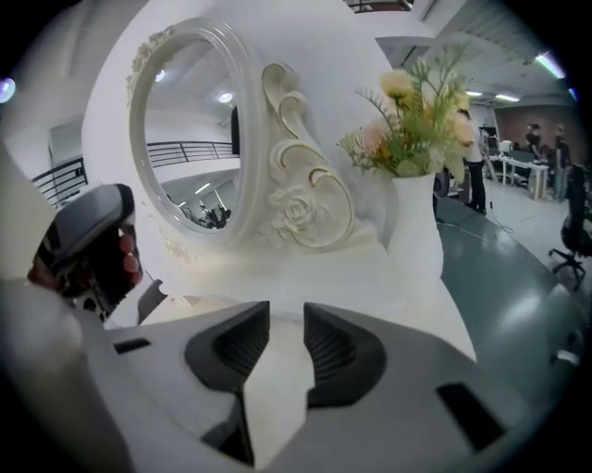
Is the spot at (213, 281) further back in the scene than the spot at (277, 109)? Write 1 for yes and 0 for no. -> 1
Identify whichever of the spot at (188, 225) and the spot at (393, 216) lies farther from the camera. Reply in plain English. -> Looks like the spot at (188, 225).
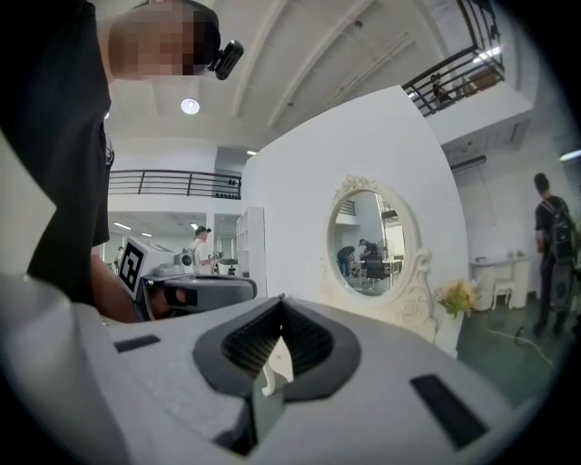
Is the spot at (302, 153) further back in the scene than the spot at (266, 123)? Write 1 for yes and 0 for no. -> 0
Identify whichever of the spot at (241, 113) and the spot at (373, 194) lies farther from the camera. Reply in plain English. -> Looks like the spot at (241, 113).
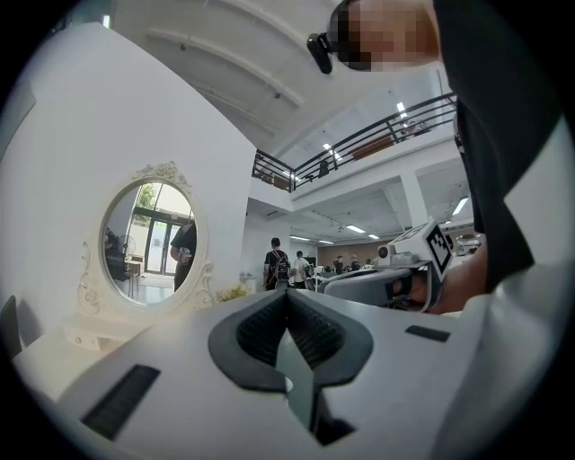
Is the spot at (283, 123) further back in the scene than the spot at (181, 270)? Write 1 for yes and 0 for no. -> 1
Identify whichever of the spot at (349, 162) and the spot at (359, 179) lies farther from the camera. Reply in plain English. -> Looks like the spot at (349, 162).
